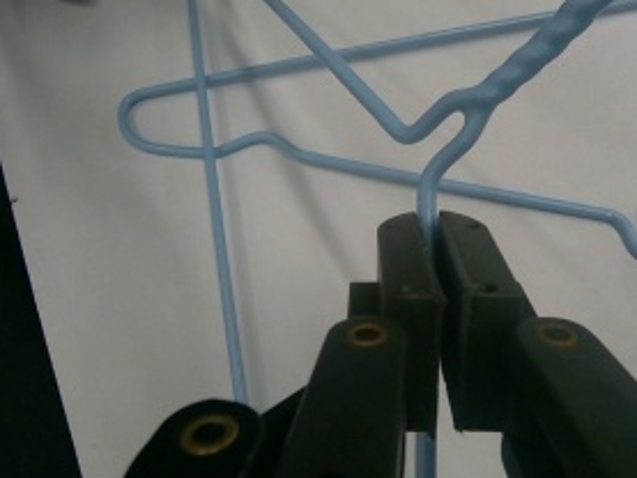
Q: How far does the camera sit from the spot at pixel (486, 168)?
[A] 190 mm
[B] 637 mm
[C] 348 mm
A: [A]
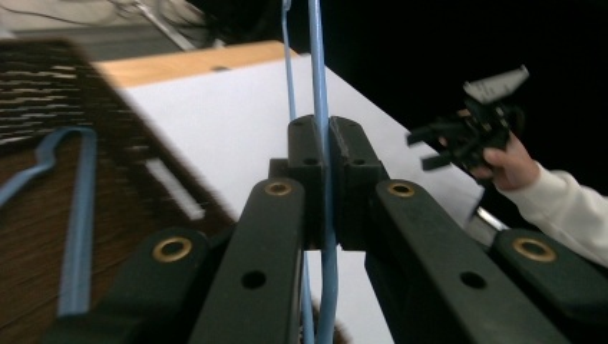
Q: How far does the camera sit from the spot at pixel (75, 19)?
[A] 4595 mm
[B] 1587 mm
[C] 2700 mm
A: [B]
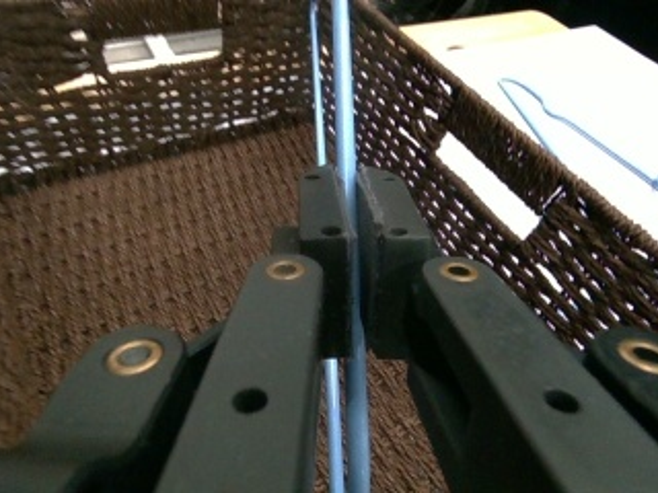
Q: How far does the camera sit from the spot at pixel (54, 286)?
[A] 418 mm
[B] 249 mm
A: [B]
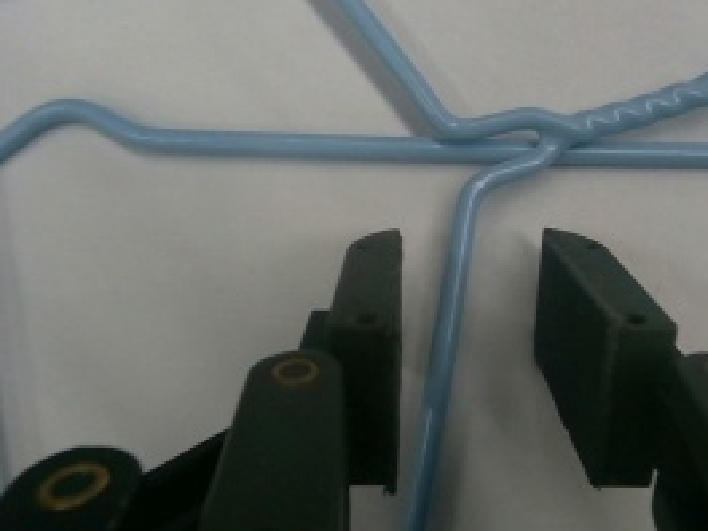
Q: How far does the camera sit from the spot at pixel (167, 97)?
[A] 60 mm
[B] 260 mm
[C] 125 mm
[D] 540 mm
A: [C]
